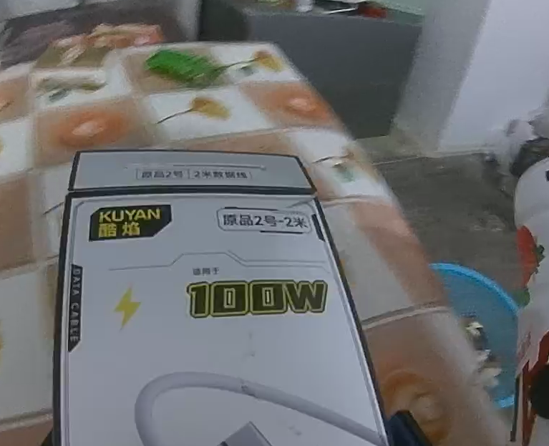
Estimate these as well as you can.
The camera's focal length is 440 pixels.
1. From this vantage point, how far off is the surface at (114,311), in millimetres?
It's roughly 105 mm from the lens.
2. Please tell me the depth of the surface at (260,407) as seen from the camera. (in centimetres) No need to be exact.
10 cm from the camera.
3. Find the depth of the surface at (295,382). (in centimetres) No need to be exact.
Estimated at 10 cm.
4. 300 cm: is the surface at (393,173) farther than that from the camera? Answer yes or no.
no
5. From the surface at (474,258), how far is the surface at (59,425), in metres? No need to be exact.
The distance is about 1.12 m.
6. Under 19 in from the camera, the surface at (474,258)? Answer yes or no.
no
